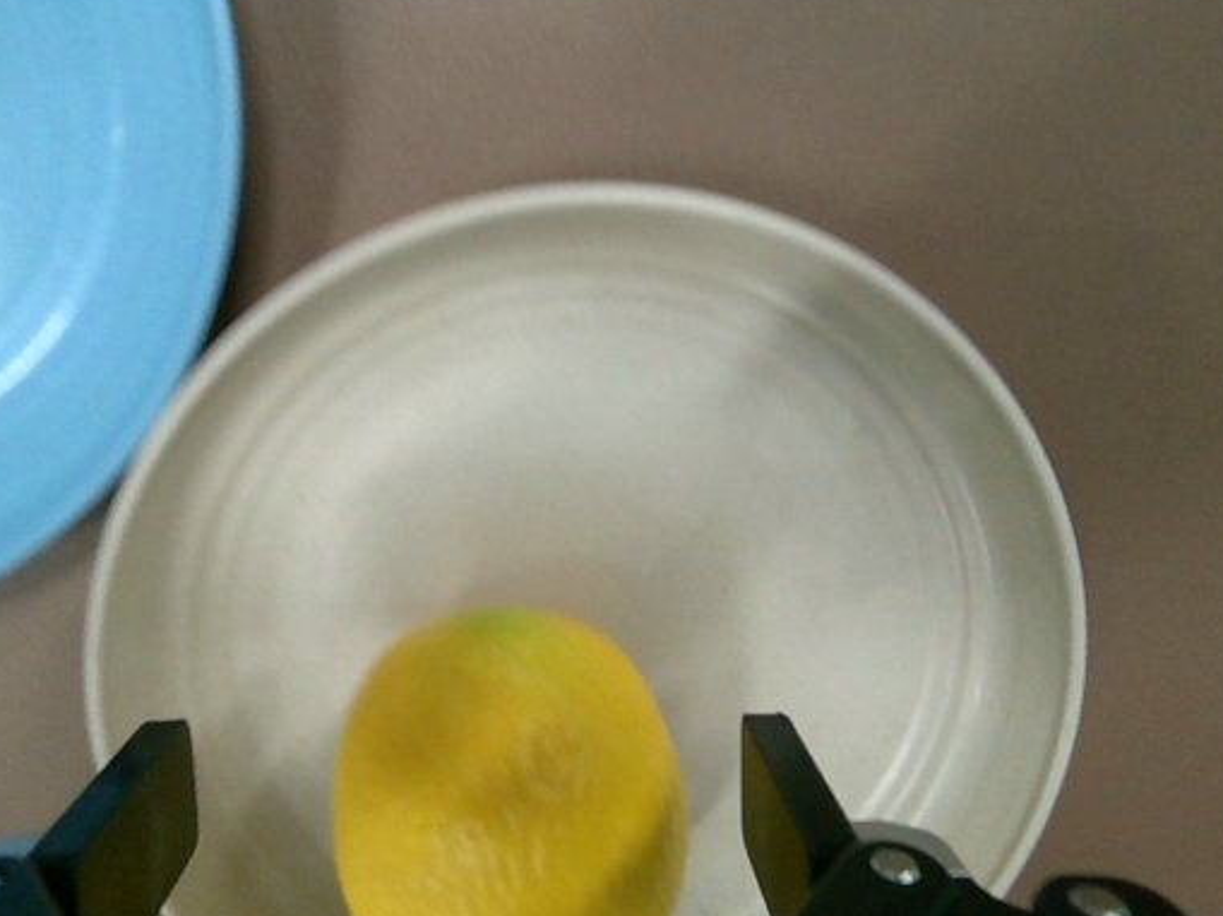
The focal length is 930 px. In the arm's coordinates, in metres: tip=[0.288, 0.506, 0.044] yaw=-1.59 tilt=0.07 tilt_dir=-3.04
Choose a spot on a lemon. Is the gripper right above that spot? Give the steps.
Lemon: at (510, 782)
Going straight down, the gripper lands at: (471, 729)
Error right in the picture: about 0.007 m
Error up in the picture: about 0.001 m
Picture right, in the arm's axes = (cos(yaw), sin(yaw)) = (cos(-1.59), sin(-1.59)) = (-0.019, -1.000)
Picture up, in the arm's axes = (-sin(yaw), cos(yaw)) = (1.000, -0.019)
Move = error right * picture right + error up * picture up = 0.007 * (-0.019, -1.000) + 0.001 * (1.000, -0.019) = (0.001, -0.007) m
Goal = tip + move = (0.288, 0.506) + (0.001, -0.007) = (0.289, 0.499) m
Length of the move = sqrt(0.001^2 + (-0.007)^2) = 0.007 m
Lined up (within 0.02 m)? 0.007 < 0.02, so yes
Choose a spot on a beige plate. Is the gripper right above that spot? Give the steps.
Beige plate: at (719, 412)
Going straight down, the gripper lands at: (471, 729)
Error right in the picture: about 0.046 m
Error up in the picture: about 0.053 m
Picture right, in the arm's axes = (cos(yaw), sin(yaw)) = (cos(-1.59), sin(-1.59)) = (-0.019, -1.000)
Picture up, in the arm's axes = (-sin(yaw), cos(yaw)) = (1.000, -0.019)
Move = error right * picture right + error up * picture up = 0.046 * (-0.019, -1.000) + 0.053 * (1.000, -0.019) = (0.052, -0.047) m
Goal = tip + move = (0.288, 0.506) + (0.052, -0.047) = (0.340, 0.459) m
Length of the move = sqrt(0.052^2 + (-0.047)^2) = 0.070 m
Lined up (within 0.02 m)? 0.070 >= 0.02, so no
